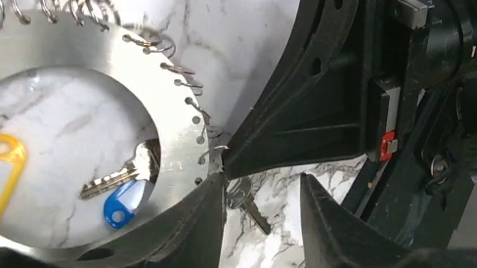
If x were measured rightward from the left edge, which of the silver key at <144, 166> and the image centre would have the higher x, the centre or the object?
the centre
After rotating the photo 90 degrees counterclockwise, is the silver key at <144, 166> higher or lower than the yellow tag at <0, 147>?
higher
